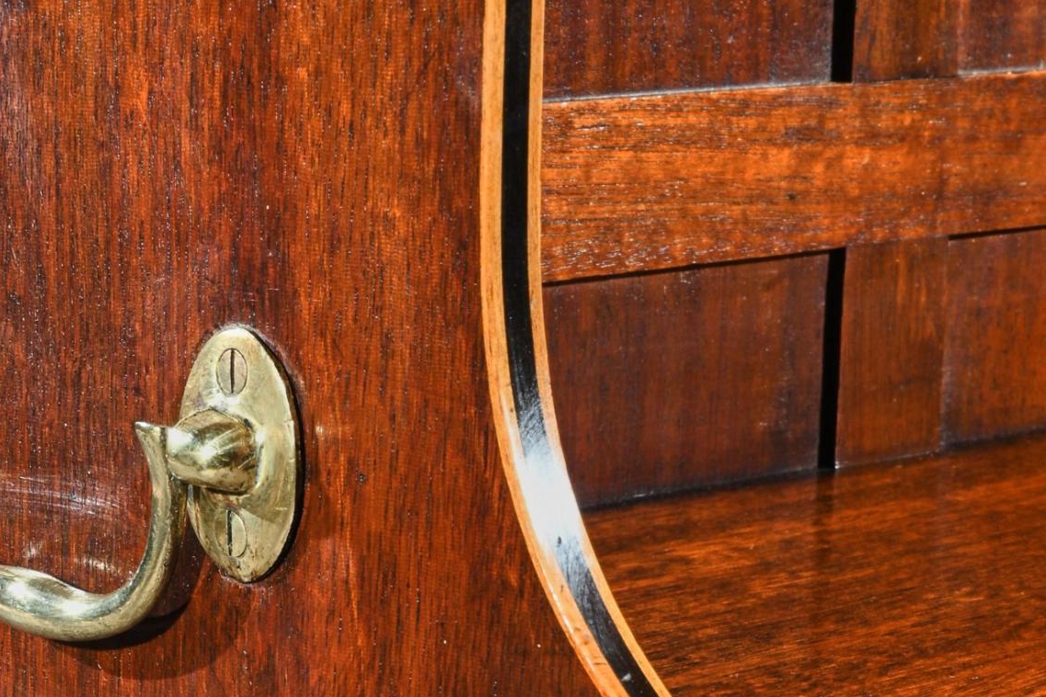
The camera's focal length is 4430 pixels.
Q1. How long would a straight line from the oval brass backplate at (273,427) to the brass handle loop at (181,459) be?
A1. About 0.019 meters

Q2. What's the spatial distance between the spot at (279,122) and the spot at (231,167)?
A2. About 0.015 meters

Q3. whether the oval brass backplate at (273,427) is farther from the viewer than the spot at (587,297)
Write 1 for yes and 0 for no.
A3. 0

